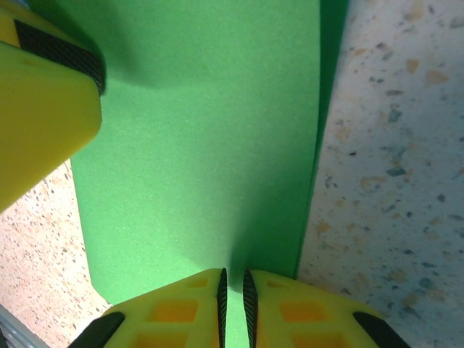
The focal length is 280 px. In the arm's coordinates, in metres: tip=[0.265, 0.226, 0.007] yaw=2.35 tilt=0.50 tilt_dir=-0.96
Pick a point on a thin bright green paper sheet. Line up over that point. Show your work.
Thin bright green paper sheet: pixel (193, 177)
Going straight down, the gripper lands at: (237, 282)
Gap right in the picture: about -0.015 m
Gap up in the picture: about 0.035 m
Picture right, in the arm's axes = (cos(yaw), sin(yaw)) = (cos(2.35), sin(2.35)) = (-0.703, 0.711)
Picture up, in the arm's axes = (-sin(yaw), cos(yaw)) = (-0.711, -0.703)
Move = gap right * picture right + gap up * picture up = -0.015 * (-0.703, 0.711) + 0.035 * (-0.711, -0.703) = (-0.014, -0.035) m
Goal = tip + move = (0.265, 0.226) + (-0.014, -0.035) = (0.251, 0.191) m
Distance to move = sqrt((-0.014)^2 + (-0.035)^2) = 0.038 m
Lined up already (within 0.02 m)? 0.038 >= 0.02, so no
